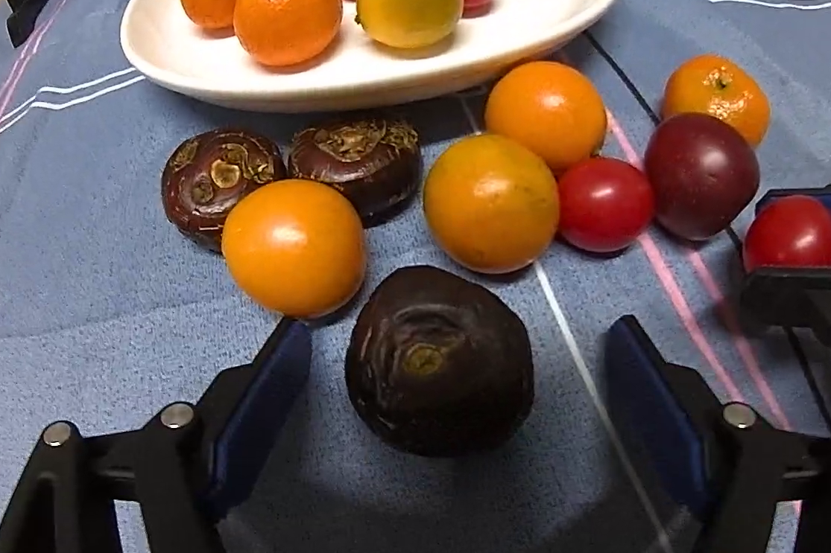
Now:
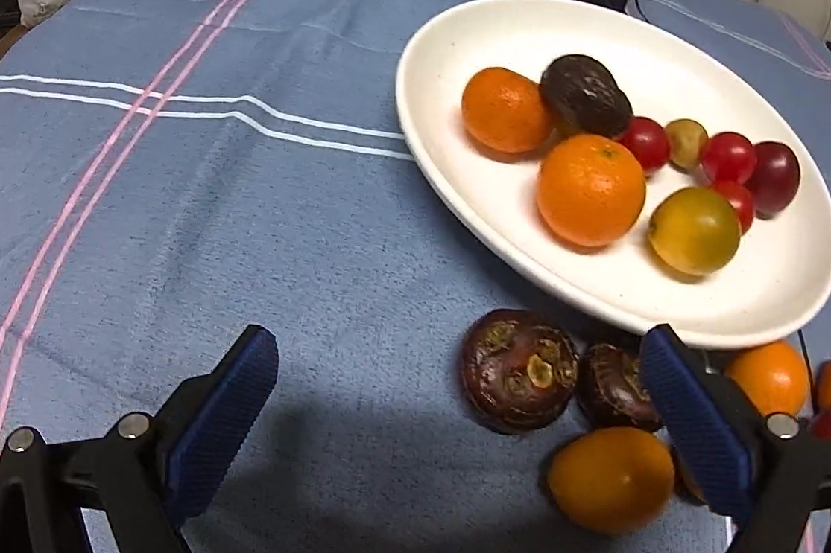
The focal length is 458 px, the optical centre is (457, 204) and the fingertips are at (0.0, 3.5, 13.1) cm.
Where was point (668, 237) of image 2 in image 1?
[365, 14]
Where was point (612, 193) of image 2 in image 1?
out of view
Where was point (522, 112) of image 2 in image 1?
out of view
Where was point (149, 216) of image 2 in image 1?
out of view
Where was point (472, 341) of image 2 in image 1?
[167, 172]
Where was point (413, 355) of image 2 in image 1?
[150, 214]
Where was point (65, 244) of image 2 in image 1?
out of view
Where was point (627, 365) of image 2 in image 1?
[323, 136]
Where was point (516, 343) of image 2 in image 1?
[201, 156]
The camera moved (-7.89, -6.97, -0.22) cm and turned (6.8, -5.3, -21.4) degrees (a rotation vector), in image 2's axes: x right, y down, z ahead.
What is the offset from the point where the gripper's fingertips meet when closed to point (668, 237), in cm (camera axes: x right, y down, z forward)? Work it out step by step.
In image 1: (365, 14)
Lens distortion: too large to triangulate
Depth by eye ≈ 17.2 cm
Right of the camera ≈ 8.6 cm
Down from the camera ≈ 1.3 cm
From the fingertips = (right, down, depth) - fingertips = (8.6, 1.3, 17.2) - (0.0, 3.5, 13.1) = (8.6, -2.2, 4.1) cm
Between the fingers? no
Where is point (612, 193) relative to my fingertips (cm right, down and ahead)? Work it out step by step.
In image 1: out of view, so can't triangulate
Depth by eye ≈ 16.6 cm
Right of the camera ≈ 5.8 cm
Down from the camera ≈ -0.4 cm
From the fingertips = (right, down, depth) - fingertips = (5.8, -0.4, 16.6) - (0.0, 3.5, 13.1) = (5.8, -3.9, 3.5) cm
Between the fingers? no
